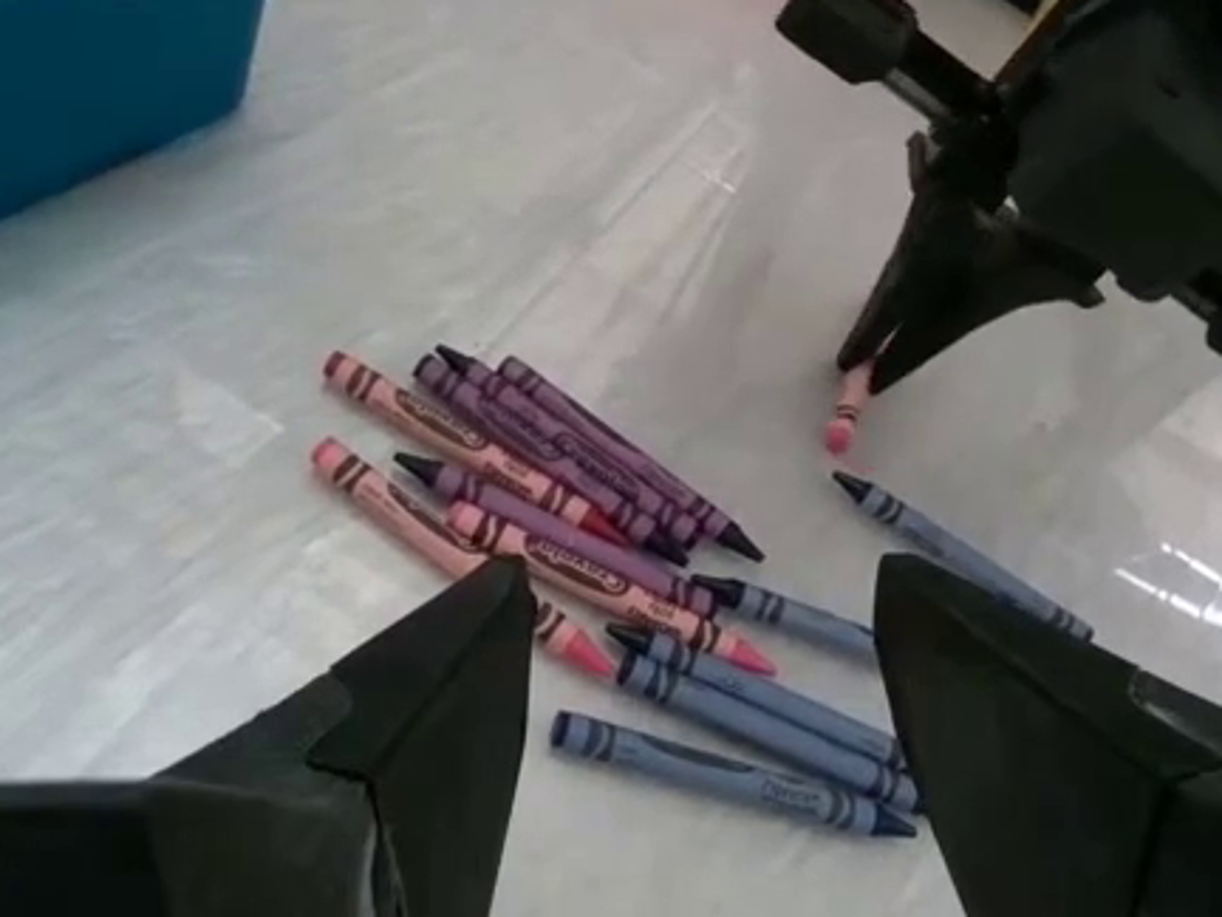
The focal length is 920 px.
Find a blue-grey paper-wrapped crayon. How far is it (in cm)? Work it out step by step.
Location: (584, 734)
Opposite edges: (551, 727), (916, 832)
Span in pixels = √((916 - 551)² + (832 - 727)²) = 380 px
Physical span ≈ 9.2 cm
Depth = focal length · physical span / span in pixels = 920 · 9.2 / 380 = 22.3 cm
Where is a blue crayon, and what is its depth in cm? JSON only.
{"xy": [776, 700], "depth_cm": 22.2}
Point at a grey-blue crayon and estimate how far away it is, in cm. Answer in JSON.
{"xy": [652, 683], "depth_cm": 21.6}
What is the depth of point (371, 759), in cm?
6.2
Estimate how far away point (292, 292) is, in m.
0.259
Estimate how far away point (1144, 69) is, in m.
0.202
